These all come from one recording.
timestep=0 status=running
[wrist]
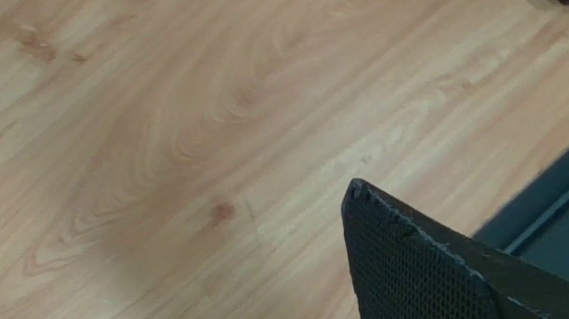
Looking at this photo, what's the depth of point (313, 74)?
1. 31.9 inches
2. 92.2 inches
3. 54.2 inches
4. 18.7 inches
4. 18.7 inches

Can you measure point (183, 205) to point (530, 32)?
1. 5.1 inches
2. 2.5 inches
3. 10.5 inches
3. 10.5 inches

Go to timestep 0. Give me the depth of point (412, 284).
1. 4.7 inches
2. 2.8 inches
1. 4.7 inches

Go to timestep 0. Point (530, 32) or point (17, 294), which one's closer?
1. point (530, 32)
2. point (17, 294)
2. point (17, 294)

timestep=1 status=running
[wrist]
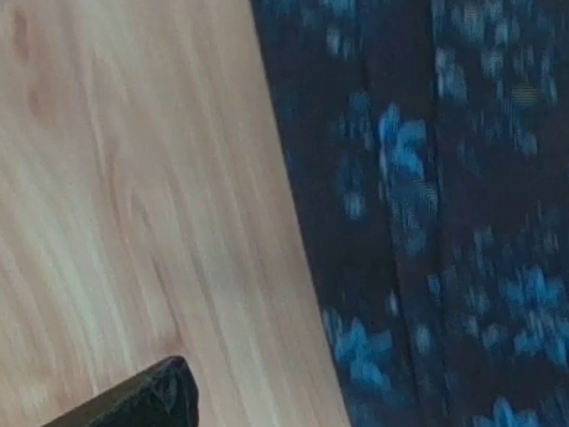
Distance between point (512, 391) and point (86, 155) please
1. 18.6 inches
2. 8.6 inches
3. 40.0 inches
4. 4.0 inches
4. 4.0 inches

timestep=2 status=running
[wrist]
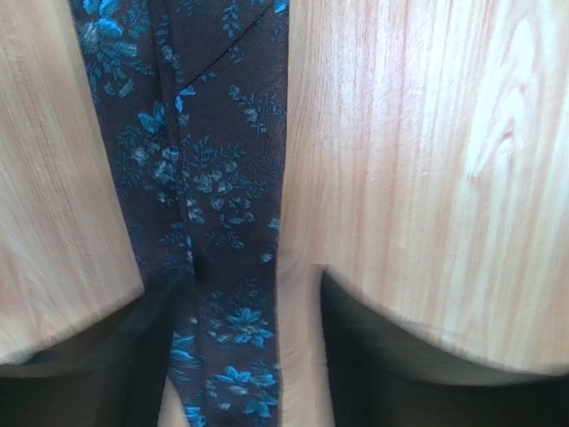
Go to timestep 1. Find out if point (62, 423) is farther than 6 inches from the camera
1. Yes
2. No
2. No

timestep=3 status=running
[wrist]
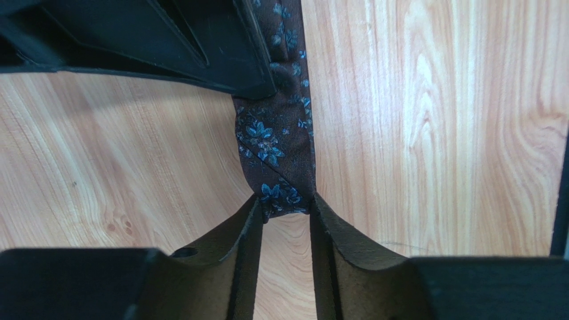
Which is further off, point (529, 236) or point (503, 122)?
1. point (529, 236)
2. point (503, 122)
1. point (529, 236)

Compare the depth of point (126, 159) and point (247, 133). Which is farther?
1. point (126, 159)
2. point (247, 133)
1. point (126, 159)

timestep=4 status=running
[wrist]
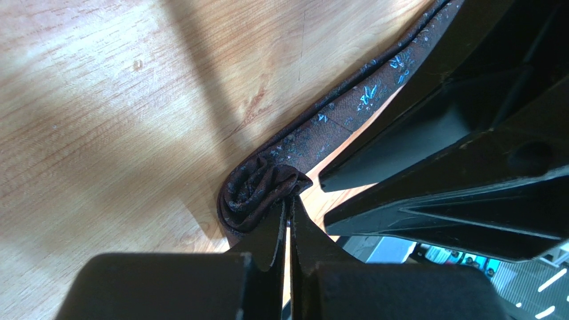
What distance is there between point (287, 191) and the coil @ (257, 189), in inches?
0.5 inches

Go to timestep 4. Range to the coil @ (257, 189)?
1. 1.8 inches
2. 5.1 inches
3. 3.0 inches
2. 5.1 inches

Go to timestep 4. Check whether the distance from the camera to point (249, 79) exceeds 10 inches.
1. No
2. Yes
1. No

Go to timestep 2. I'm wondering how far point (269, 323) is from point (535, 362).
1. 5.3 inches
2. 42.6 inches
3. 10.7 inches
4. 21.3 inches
1. 5.3 inches

